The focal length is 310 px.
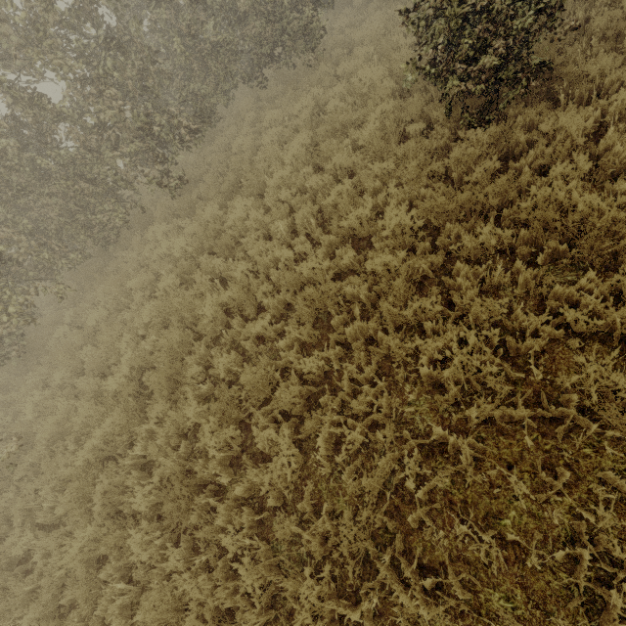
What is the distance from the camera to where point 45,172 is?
26.6 feet

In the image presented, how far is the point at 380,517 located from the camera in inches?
138

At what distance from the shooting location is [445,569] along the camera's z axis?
3.13m

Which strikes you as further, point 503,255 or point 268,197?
point 268,197

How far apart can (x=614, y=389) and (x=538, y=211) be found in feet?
7.34

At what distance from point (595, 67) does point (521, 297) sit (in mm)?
4131

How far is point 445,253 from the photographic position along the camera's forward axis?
4988mm

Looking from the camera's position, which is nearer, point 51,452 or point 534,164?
point 534,164

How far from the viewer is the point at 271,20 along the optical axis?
29.5ft

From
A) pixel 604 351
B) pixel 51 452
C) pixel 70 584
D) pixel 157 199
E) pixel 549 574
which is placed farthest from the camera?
pixel 157 199

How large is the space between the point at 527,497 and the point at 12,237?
39.3 ft

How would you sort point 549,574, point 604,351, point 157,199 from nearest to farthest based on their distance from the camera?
point 549,574, point 604,351, point 157,199

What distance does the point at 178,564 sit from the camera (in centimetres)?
402

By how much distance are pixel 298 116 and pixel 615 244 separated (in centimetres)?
884

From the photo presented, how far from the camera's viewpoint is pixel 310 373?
5000mm

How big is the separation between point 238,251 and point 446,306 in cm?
490

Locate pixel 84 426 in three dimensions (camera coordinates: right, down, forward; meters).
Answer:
(-4.60, 2.30, 6.30)

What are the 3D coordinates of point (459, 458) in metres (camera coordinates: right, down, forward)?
(1.66, 1.65, 3.55)

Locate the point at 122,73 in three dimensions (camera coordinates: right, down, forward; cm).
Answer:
(-484, -608, 796)

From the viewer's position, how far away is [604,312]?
3.47m

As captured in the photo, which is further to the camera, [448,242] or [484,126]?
[484,126]

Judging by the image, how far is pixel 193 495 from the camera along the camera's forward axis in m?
4.65

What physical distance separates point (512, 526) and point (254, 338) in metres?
4.34
